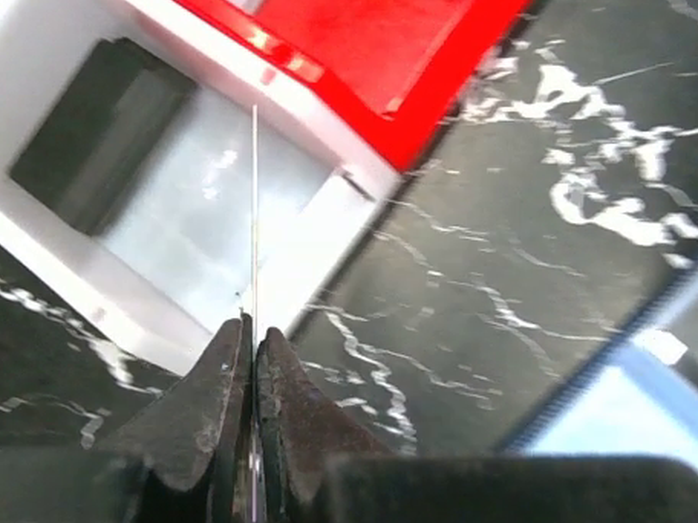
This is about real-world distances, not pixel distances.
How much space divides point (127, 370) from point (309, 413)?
25.1cm

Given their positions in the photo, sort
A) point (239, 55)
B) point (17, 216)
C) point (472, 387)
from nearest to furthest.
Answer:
point (239, 55)
point (17, 216)
point (472, 387)

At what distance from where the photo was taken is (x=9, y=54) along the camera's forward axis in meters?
0.276

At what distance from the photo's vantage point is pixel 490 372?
12.07 inches

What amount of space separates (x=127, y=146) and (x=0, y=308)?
0.363 ft

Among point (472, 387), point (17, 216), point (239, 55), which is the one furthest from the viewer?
point (472, 387)

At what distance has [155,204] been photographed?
32.5 cm

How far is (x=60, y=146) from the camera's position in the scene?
1.055 ft

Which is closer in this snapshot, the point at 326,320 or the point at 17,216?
the point at 17,216

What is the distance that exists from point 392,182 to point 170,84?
124mm

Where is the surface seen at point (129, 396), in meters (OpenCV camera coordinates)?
(-0.110, 0.068, 0.319)

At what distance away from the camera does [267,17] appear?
325 millimetres

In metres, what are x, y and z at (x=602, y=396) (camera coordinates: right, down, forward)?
(0.105, 0.057, 0.292)

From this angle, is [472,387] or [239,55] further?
[472,387]

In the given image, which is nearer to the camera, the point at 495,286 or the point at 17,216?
the point at 17,216

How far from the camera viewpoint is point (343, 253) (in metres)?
0.286

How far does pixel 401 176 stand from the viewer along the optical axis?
0.959 ft

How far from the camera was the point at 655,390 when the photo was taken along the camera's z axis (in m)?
0.291

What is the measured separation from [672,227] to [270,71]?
18.8 cm

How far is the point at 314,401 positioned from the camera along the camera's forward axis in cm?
9.9

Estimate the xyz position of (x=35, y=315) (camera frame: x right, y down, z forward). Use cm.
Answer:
(-16.3, 2.8, 32.7)

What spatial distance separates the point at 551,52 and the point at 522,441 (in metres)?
0.176

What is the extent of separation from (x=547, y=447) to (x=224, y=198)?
0.184 metres
